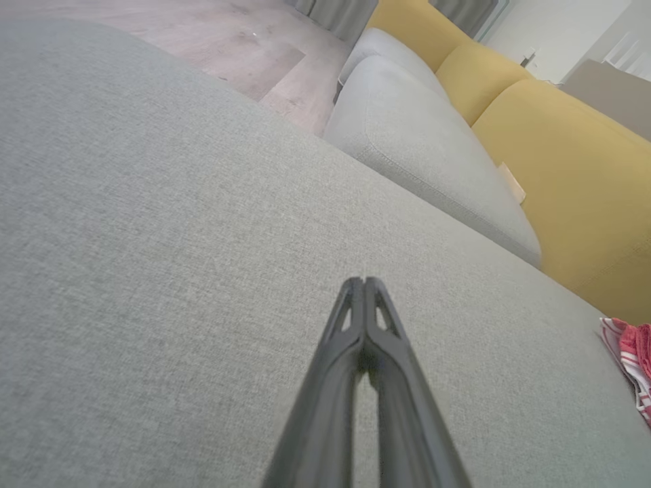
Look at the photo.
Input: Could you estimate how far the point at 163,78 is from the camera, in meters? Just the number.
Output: 0.338
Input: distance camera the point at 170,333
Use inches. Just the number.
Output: 6.6
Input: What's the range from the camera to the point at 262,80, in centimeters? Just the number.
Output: 149.7
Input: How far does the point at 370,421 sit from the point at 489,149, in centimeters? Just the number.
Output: 139.4
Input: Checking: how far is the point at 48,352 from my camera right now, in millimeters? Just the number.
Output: 141
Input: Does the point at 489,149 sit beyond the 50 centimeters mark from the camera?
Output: yes
